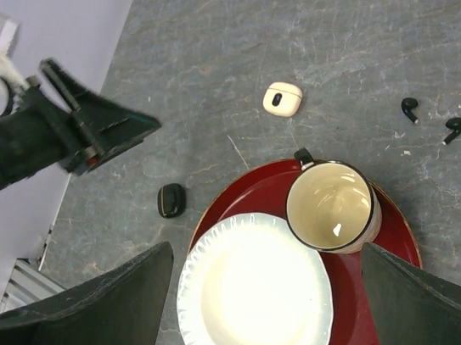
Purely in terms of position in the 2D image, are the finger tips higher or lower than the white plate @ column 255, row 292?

higher

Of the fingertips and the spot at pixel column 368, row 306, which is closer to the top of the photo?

the fingertips

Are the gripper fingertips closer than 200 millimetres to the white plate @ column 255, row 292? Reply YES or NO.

NO

